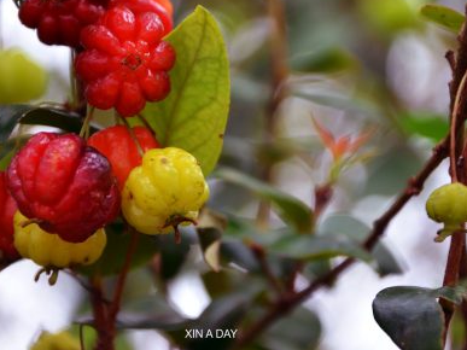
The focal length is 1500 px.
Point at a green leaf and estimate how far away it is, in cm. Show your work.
Location: (194, 91)
Opposite edges: (200, 6), (204, 173)
Apparent size = sqrt((204 - 200)^2 + (173 - 6)^2) = 167 px
Actual size ≈ 4.2 cm
Distance = focal length * actual size / apparent size = 1500 * 4.2 / 167 = 37.7 cm
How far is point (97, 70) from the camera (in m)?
0.353
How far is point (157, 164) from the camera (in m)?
0.347
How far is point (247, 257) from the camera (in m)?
0.465
